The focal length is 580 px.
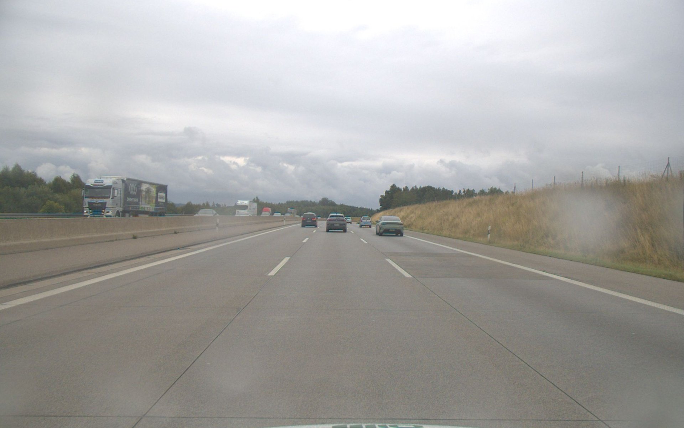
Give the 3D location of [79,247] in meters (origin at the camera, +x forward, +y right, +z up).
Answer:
(19.17, -8.93, -1.18)

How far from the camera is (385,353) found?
6451 mm

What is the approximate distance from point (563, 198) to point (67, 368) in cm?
3794

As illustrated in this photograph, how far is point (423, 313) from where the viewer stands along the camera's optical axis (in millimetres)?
8950

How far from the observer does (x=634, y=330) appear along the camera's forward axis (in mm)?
7985

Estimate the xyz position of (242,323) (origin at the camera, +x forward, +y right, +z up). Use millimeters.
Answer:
(8073, -1473, -1509)

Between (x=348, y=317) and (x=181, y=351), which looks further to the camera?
(x=348, y=317)

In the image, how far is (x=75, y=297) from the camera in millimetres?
10174

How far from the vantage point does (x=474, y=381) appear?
5338mm

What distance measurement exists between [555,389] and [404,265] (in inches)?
489

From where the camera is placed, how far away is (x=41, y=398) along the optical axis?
4.70m

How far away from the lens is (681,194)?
82.5 feet

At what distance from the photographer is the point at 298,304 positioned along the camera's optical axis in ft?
32.2

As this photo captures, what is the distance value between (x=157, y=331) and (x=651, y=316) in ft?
24.4

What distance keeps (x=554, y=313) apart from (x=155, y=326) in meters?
6.12

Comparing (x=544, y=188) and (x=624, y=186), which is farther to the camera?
(x=544, y=188)

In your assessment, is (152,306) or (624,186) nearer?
(152,306)

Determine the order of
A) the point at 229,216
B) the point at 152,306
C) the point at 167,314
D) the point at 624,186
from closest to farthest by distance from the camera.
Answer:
1. the point at 167,314
2. the point at 152,306
3. the point at 624,186
4. the point at 229,216

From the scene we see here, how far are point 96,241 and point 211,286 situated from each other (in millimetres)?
10917

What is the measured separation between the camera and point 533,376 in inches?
216

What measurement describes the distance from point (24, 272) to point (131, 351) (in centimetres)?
857

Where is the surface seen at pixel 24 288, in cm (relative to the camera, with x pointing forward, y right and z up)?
(1142, -641, -146)

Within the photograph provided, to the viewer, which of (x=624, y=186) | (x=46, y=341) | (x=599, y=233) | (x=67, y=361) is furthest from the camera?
(x=624, y=186)
